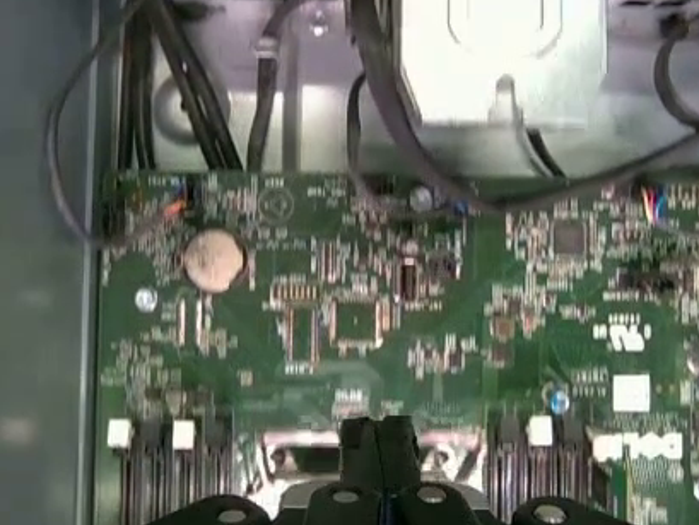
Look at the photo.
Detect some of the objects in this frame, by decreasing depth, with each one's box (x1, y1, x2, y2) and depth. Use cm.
1. black cable: [116, 24, 137, 171]; 25.1 cm
2. black cable: [523, 128, 567, 178]; 24.1 cm
3. black cable: [345, 74, 386, 209]; 23.0 cm

